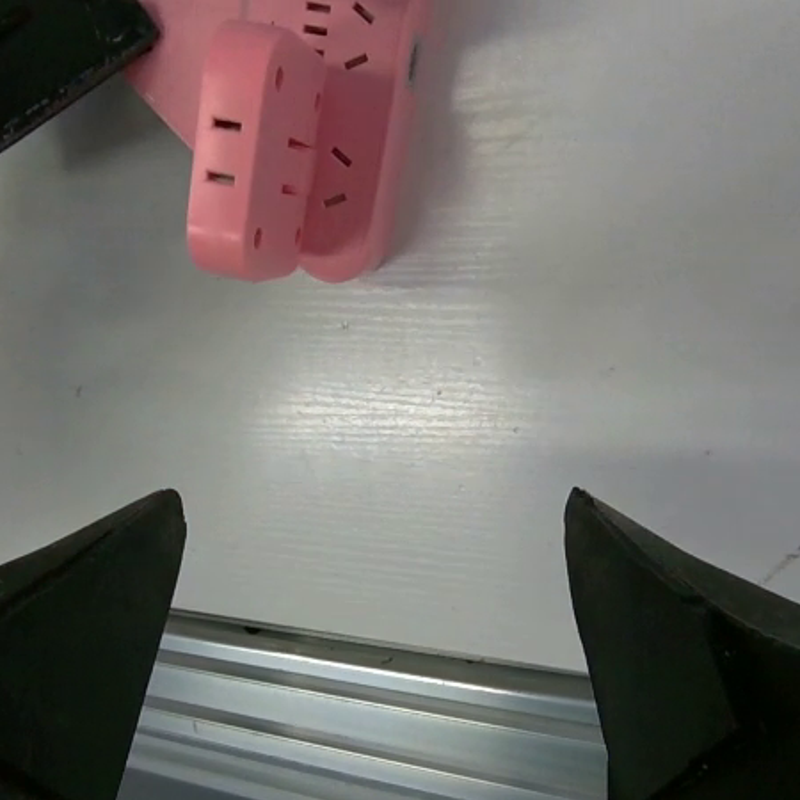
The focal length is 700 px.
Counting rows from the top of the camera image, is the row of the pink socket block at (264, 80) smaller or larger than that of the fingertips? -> smaller
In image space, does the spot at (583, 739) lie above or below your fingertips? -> below
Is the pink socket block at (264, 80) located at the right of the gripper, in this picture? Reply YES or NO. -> NO
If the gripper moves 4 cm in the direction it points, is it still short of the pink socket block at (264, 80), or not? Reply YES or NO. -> YES
